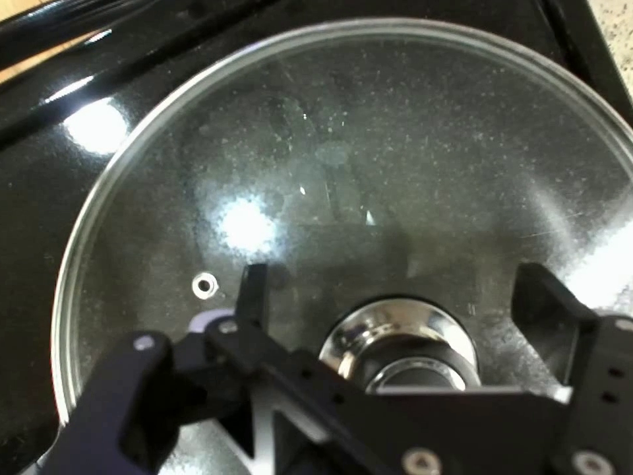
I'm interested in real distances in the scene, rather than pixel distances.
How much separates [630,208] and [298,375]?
196mm

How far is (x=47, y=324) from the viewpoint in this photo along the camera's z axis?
260 millimetres

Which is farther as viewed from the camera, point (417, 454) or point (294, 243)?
point (294, 243)

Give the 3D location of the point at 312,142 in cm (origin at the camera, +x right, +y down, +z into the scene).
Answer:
(-0.2, -4.8, 24.3)

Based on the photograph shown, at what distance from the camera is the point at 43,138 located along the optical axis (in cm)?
25.0

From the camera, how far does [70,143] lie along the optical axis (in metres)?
0.252

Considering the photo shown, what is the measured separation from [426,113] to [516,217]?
0.069m

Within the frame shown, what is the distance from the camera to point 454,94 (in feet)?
0.757

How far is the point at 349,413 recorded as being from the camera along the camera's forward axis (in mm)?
81

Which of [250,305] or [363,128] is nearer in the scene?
[250,305]

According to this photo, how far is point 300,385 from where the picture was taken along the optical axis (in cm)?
8.8

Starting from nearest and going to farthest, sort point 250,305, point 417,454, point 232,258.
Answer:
point 417,454 → point 250,305 → point 232,258

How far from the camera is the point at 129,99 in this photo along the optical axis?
0.832 feet

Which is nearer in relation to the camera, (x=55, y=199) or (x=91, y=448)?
(x=91, y=448)

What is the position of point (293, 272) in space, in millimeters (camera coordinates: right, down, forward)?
(-12, 18, 253)

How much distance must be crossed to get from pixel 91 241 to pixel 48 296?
0.246ft

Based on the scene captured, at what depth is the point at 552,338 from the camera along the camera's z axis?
14.1 centimetres

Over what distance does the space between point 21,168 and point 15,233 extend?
0.114 feet

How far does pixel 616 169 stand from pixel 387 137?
0.338ft

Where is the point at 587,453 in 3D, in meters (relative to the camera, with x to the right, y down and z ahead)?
(0.039, 0.032, 0.071)

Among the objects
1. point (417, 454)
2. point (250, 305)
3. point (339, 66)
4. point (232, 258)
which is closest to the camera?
point (417, 454)

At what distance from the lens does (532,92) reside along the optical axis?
0.723 ft

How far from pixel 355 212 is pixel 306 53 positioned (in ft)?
0.269
